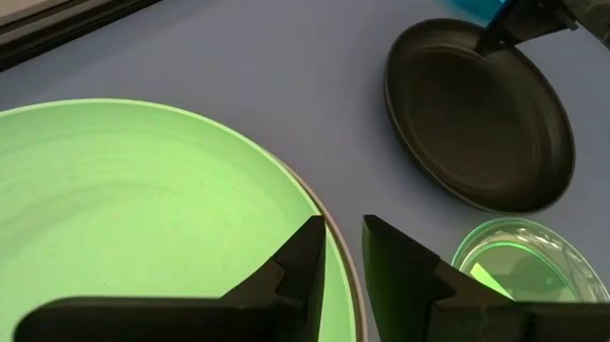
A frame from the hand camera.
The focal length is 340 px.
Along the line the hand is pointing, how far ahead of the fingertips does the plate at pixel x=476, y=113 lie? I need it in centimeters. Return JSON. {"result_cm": 23.3}
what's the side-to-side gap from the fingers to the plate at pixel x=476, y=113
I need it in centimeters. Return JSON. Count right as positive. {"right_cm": 15.0}
